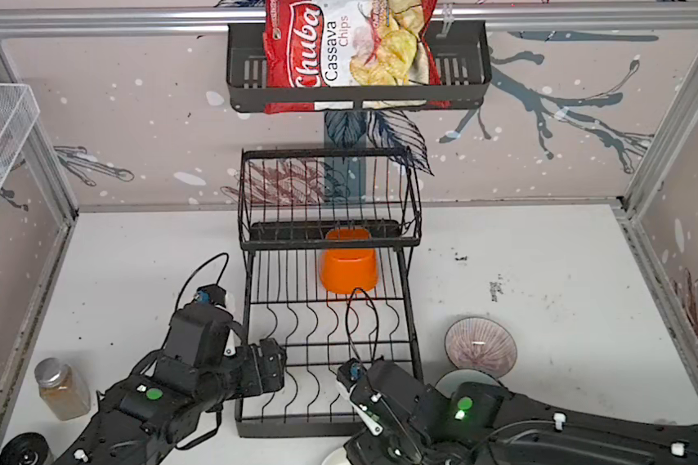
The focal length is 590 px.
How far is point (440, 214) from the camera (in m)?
1.23
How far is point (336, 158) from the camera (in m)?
1.20
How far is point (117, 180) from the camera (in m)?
1.22
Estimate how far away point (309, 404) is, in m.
0.93
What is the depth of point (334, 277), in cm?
105.5
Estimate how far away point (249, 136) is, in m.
1.15
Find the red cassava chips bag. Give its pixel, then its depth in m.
(325, 51), 0.888 m
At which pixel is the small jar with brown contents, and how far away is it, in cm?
(59, 386), 87.2 cm
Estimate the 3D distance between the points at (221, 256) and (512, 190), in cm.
81.6
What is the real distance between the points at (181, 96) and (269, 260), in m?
0.34
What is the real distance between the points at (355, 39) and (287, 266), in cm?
42.3
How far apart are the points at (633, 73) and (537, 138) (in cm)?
19.5
